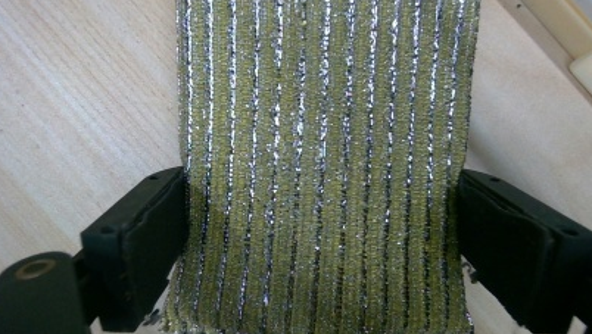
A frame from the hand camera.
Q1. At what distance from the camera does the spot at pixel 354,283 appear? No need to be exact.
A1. 8 cm

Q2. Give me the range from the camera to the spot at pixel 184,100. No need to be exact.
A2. 8 cm

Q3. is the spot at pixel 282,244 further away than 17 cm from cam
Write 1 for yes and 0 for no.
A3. 0

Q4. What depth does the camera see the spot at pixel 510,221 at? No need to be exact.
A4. 7 cm

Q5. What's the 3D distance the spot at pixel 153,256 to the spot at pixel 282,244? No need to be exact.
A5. 3 cm

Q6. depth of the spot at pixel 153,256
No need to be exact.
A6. 7 cm

